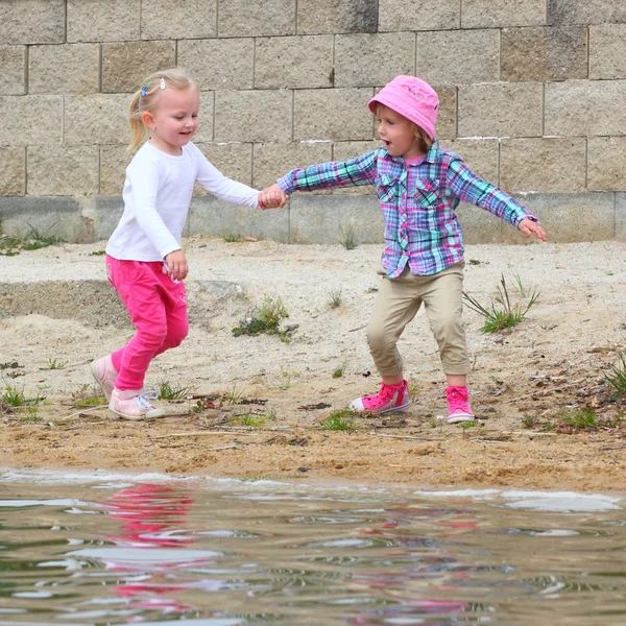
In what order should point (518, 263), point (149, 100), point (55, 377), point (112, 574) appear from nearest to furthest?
point (112, 574), point (149, 100), point (55, 377), point (518, 263)

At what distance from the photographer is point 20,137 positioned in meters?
17.6

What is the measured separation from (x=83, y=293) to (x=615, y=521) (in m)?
8.72

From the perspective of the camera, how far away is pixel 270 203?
10316mm

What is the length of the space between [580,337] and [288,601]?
741cm

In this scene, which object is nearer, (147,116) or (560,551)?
(560,551)

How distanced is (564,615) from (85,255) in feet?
41.4

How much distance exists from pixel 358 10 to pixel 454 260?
6743mm

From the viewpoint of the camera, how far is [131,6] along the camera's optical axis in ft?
55.9

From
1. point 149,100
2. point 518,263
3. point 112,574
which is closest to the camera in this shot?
point 112,574

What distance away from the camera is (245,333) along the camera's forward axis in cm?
1374

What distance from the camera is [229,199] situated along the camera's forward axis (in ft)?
35.5

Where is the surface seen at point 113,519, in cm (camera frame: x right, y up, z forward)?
(-57, -59, 650)

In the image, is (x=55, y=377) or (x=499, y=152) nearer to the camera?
(x=55, y=377)

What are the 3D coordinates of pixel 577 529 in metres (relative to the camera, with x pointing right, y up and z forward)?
(0.72, -0.59, 6.16)

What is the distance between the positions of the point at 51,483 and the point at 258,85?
30.2ft

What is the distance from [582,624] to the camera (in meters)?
4.36

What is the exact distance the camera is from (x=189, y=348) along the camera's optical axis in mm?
13718

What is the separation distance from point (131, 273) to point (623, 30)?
258 inches

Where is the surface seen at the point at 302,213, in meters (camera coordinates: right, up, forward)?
(-0.08, 0.74, 16.83)

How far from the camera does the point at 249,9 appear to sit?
16.7 metres

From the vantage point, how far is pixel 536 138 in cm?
1600
